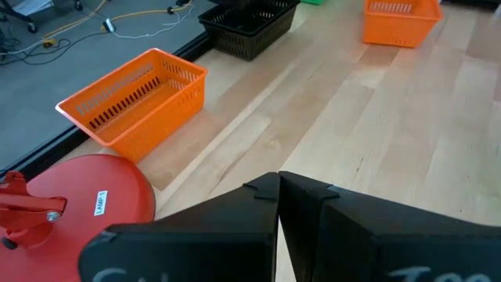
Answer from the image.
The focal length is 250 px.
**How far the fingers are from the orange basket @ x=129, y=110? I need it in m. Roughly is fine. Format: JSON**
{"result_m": 0.31}

